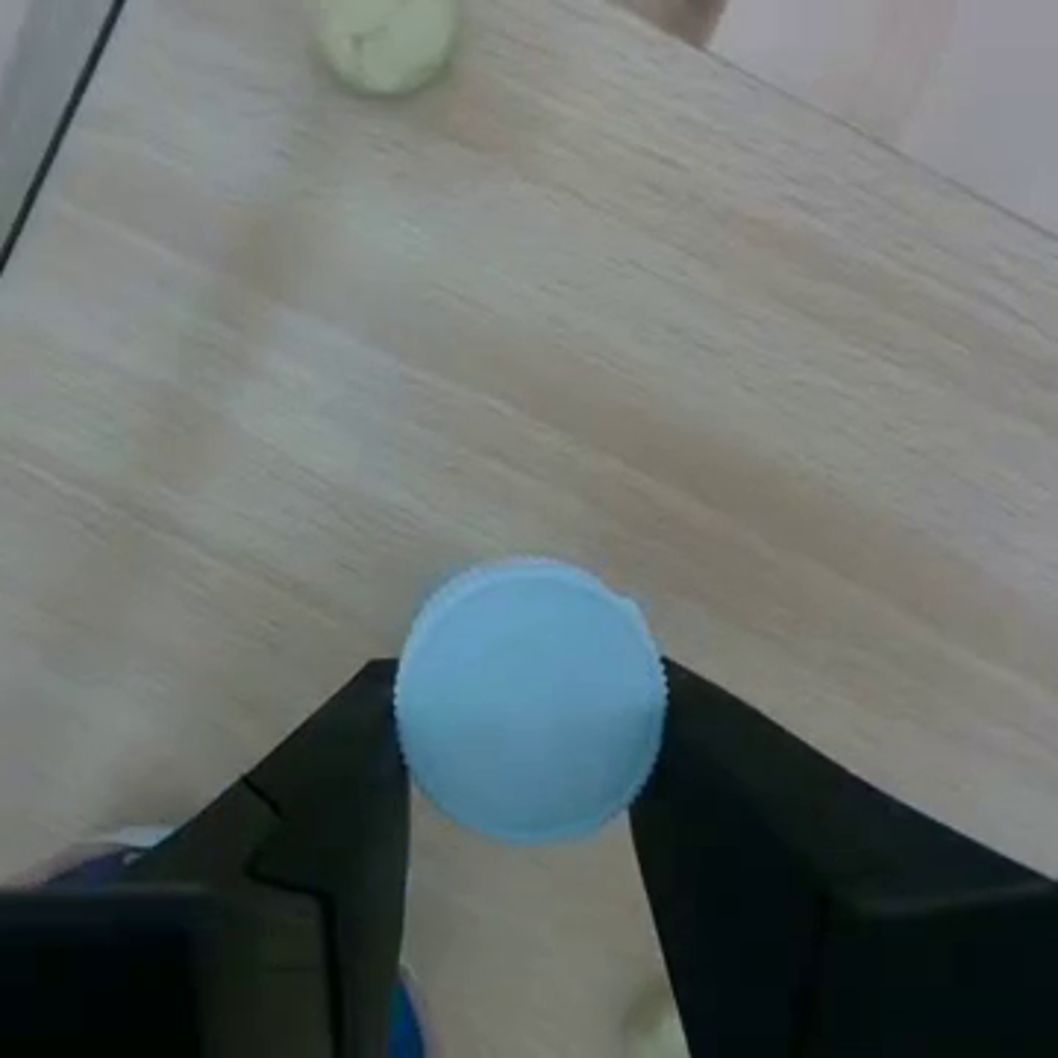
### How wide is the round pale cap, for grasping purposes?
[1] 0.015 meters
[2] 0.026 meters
2

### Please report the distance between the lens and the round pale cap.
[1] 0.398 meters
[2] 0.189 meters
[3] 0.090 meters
3

